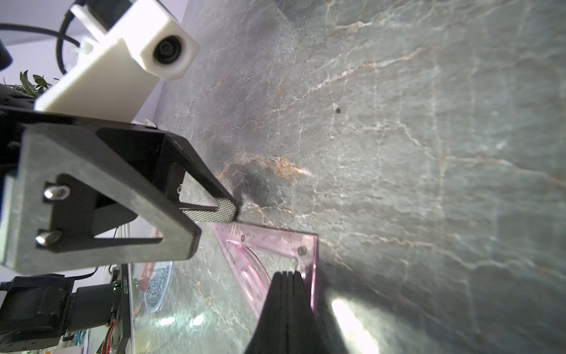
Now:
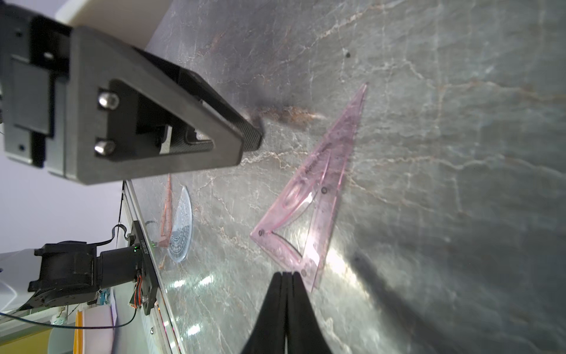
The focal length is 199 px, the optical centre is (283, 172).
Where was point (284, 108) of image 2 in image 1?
[272, 158]
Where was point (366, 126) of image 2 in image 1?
[356, 192]
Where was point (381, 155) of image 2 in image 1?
[371, 230]
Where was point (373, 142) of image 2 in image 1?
[363, 212]
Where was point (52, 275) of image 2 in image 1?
[13, 315]
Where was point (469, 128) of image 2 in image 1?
[481, 215]
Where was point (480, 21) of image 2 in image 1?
[485, 88]
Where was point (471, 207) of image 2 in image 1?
[493, 330]
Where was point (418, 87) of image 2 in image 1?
[415, 155]
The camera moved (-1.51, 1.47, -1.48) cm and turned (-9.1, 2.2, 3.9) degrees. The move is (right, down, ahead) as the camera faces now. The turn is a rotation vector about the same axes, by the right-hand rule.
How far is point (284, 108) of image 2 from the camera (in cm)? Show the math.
Match in image 1: (272, 158)
Lens distortion: small
Without the rotation = (272, 158) rotated by (9.1, -2.2, -3.9) degrees = (262, 127)
Parallax in x = 262 - 284 = -22 px
Pixels from centre = 262 - 283 = -21 px
Depth = (focal length * move right - pixels from centre * move ahead) / parallax = (199 * (-1.51) - (-21) * (-1.48)) / (-22) = (-300.49 - 31.08) / (-22) = -331.57 / (-22) = 15.1 cm
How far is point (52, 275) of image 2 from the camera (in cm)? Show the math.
Match in image 1: (13, 315)
Lens distortion: small, but non-square pixels can throw off triangulation
Depth by eye ~ 30.5 cm
